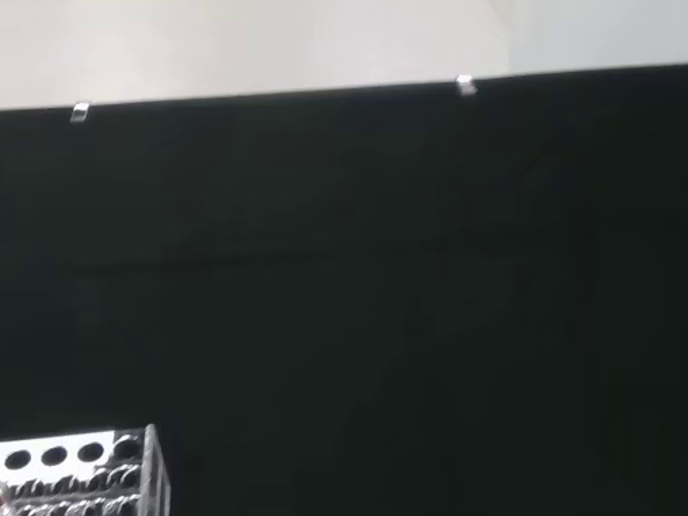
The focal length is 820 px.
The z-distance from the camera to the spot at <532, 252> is 82.1 cm.
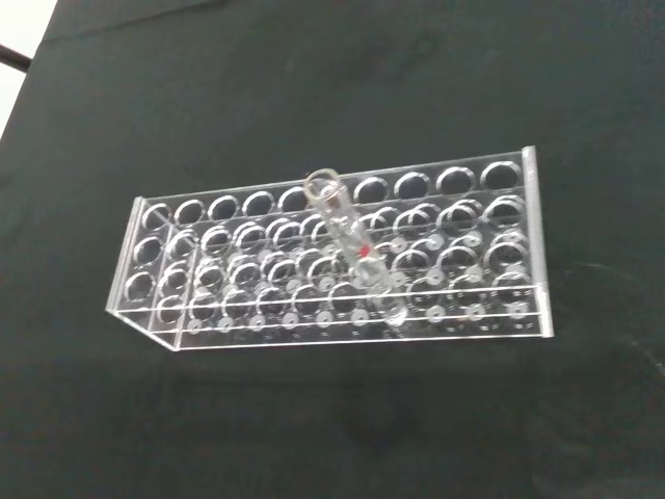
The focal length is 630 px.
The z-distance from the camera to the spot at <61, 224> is 53.1 cm.
